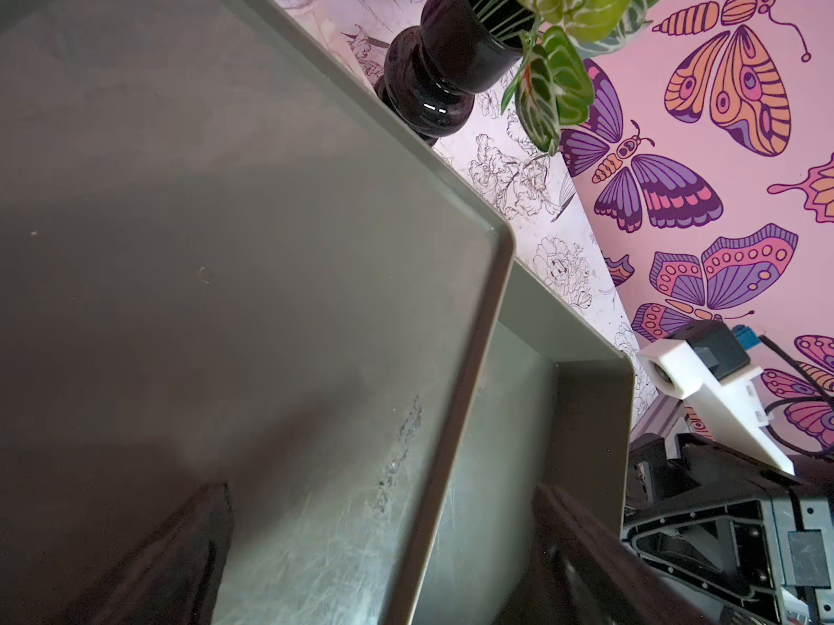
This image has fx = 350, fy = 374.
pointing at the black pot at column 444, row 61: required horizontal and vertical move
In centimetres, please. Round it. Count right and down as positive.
5, -13
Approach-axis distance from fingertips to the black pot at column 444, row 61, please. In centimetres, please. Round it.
30
